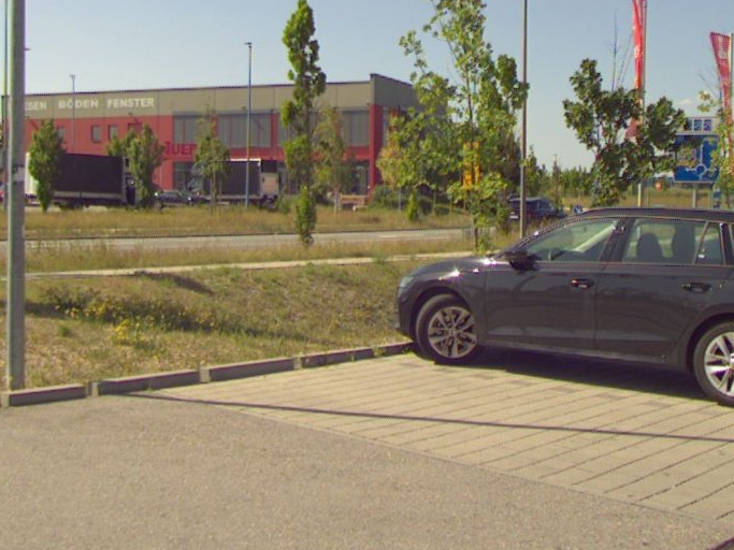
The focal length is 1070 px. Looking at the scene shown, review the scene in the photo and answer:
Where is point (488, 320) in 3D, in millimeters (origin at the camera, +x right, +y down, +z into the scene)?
(1072, 383, 9610)

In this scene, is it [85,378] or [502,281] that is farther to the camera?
[502,281]

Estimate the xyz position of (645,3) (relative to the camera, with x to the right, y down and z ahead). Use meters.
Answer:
(6.57, -6.20, 25.35)

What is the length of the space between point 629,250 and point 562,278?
0.60 meters

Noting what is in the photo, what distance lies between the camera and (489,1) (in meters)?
18.2

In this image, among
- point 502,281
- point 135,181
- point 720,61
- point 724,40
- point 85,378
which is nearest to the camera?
point 85,378

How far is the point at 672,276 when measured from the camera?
28.1 feet

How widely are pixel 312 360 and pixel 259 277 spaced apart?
987 centimetres

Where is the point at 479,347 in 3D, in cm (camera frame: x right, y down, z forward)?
(102, 63, 988)

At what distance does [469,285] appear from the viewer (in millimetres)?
9696

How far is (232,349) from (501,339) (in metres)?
2.53

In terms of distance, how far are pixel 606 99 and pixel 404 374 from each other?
48.4 ft

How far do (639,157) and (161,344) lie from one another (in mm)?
15487

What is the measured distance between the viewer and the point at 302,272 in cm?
2061

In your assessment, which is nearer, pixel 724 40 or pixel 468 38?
pixel 468 38

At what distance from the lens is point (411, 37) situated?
1790 centimetres

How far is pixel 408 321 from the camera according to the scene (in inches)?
401

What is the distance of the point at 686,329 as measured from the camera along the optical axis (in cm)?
846

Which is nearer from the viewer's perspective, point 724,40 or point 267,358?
point 267,358

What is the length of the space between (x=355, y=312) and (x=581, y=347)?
35.7ft

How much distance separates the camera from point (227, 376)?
8.81 meters

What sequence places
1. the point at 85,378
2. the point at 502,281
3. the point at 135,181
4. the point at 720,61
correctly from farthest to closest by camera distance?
the point at 135,181
the point at 720,61
the point at 502,281
the point at 85,378

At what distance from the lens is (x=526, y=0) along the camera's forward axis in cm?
2796
